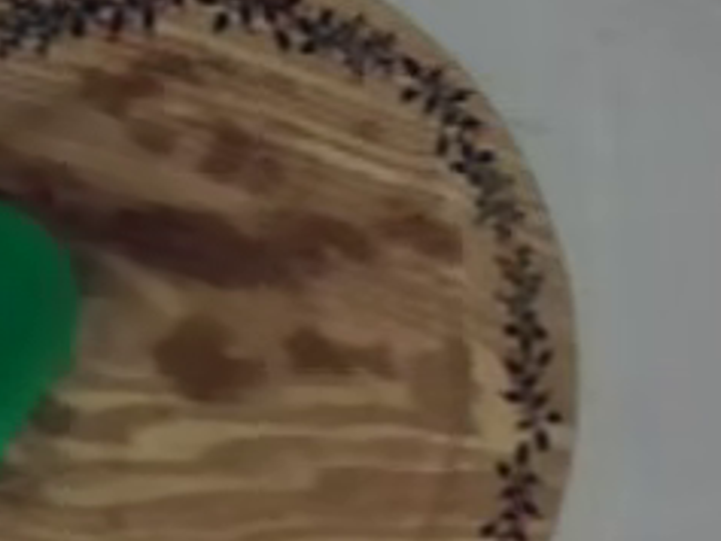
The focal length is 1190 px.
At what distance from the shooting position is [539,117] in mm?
444

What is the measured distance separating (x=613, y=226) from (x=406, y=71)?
0.11m

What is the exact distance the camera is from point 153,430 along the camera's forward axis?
0.38 meters

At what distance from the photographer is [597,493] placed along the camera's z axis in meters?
0.46

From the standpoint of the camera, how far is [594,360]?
458 mm

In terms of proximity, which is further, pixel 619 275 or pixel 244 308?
pixel 619 275

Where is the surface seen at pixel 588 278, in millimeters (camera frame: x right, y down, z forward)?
(89, 2, 456)

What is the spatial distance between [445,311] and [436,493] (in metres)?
0.07

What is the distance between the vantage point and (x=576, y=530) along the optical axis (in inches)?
17.96

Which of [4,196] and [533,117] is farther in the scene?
[533,117]

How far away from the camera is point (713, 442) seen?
490 mm

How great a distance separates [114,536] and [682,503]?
0.807 feet

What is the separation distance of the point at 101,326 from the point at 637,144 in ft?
0.75

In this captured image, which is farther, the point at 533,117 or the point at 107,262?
the point at 533,117

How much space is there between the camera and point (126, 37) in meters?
0.37

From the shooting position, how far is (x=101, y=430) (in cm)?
36.7

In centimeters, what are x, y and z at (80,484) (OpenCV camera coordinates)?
(-8.8, 6.8, 36.3)

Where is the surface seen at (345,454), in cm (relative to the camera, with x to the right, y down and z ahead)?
(-0.5, 6.3, 40.7)

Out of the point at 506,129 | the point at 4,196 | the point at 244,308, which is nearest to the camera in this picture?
the point at 4,196

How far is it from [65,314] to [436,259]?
0.15 metres

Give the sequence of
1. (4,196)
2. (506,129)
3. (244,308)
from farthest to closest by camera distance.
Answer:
(506,129) > (244,308) > (4,196)

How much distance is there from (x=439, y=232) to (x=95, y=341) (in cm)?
12.9

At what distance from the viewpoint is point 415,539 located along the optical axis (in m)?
0.42
